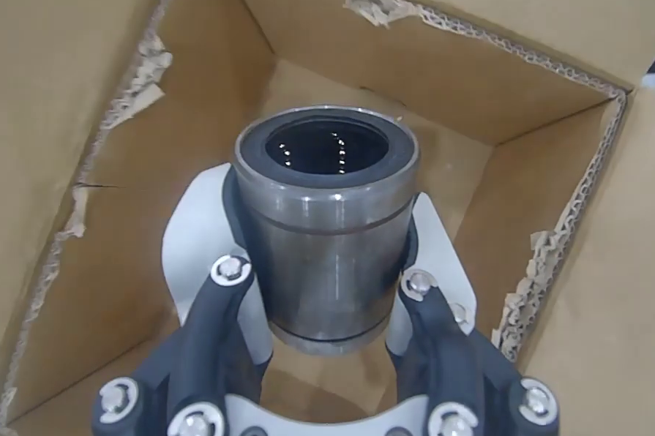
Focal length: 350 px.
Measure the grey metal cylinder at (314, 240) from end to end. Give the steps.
Real span ≈ 8.1 cm
Edge pixels: (300, 348), (332, 106)
Span in the image = √((332 − 300)² + (348 − 106)²) = 244 px
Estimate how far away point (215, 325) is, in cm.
7.6
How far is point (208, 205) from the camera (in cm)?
9.8
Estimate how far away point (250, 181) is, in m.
0.088
